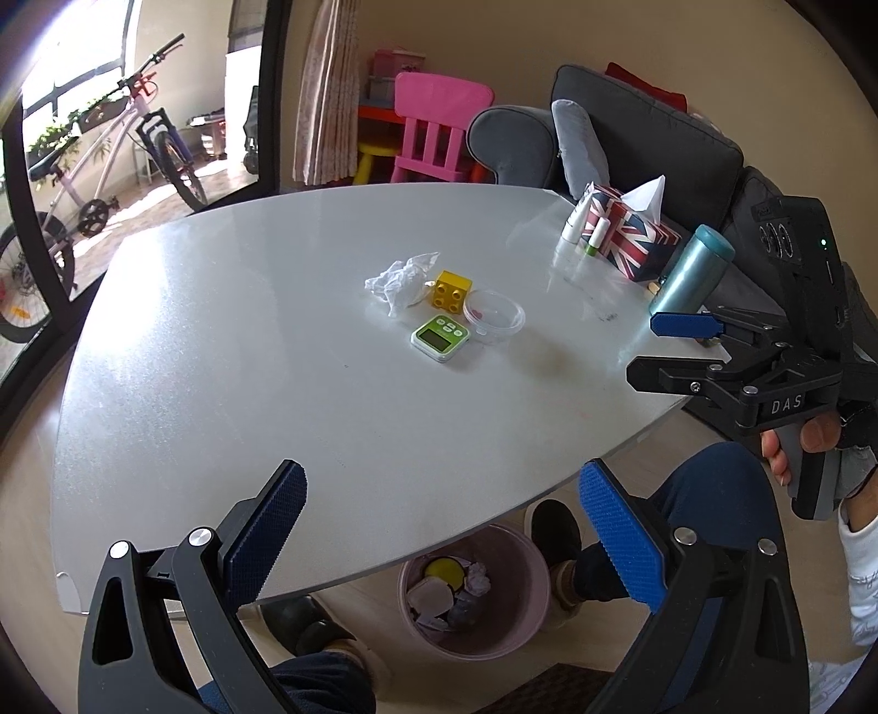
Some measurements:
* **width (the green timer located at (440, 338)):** 3.9 cm
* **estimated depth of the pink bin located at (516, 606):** 43.4 cm
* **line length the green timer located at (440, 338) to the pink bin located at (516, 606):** 43.8 cm
